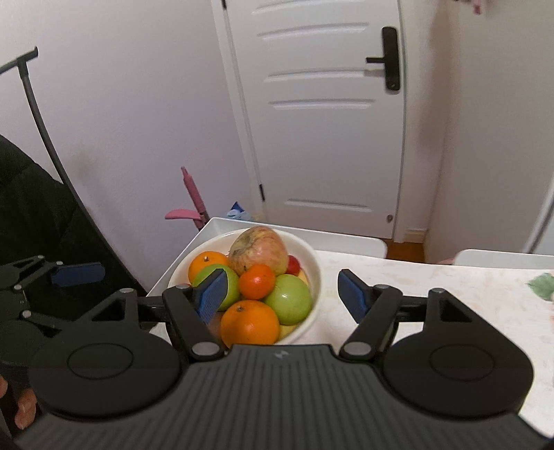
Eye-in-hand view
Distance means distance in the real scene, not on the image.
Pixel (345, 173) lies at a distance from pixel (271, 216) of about 55.9 cm.
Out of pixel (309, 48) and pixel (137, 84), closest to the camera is pixel (137, 84).
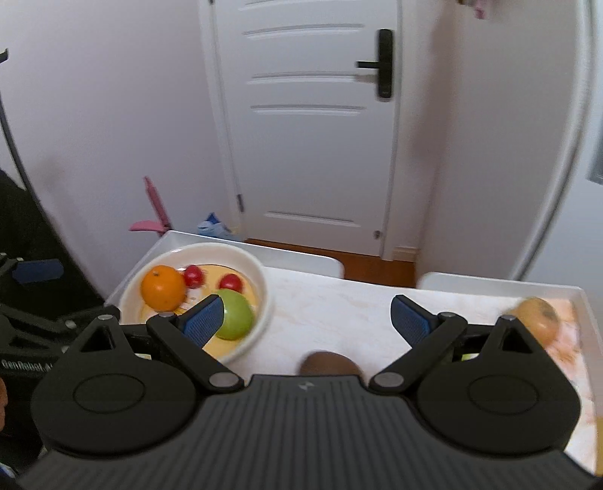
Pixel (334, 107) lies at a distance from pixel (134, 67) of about 76.8 cm.
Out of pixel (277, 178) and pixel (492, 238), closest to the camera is pixel (492, 238).
